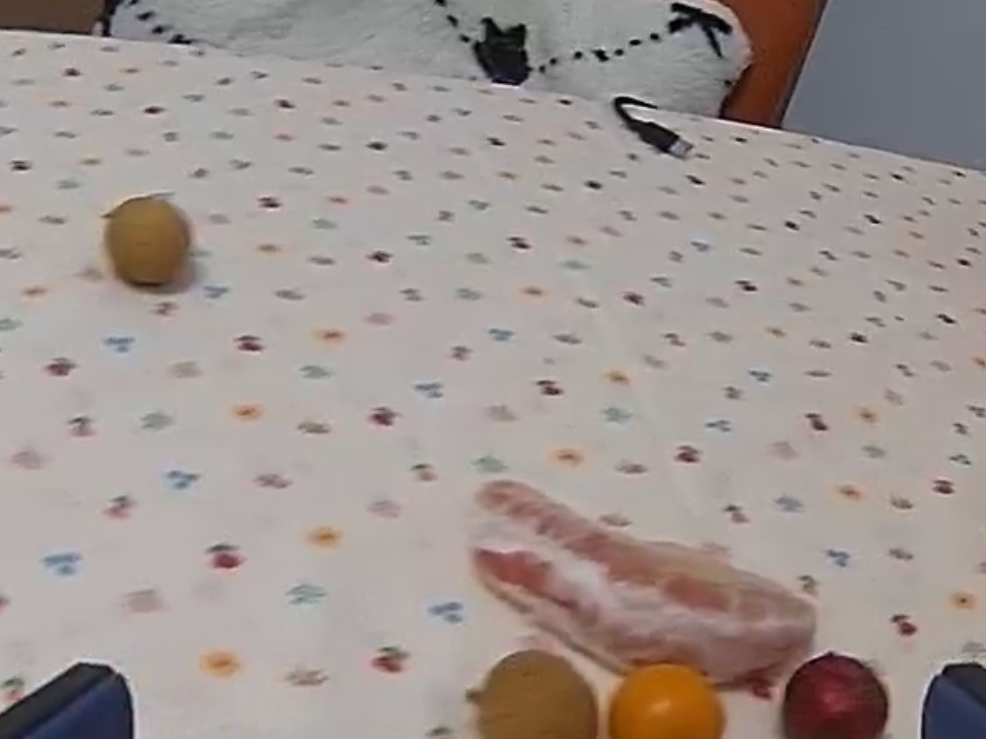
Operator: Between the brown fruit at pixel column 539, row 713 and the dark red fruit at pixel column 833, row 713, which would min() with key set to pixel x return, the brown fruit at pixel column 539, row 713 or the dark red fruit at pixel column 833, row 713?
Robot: The brown fruit
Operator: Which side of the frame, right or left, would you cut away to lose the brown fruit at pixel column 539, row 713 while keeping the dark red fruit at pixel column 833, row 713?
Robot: Left
